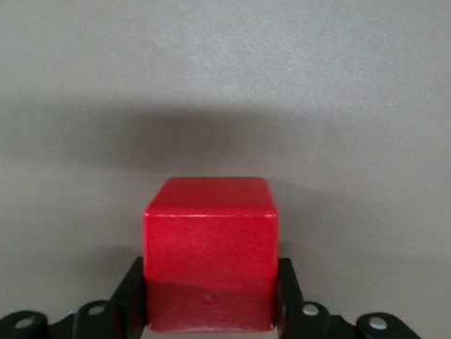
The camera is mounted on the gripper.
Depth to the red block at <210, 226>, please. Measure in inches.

Around 5.4 inches.

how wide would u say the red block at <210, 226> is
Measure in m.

Something like 0.050 meters.

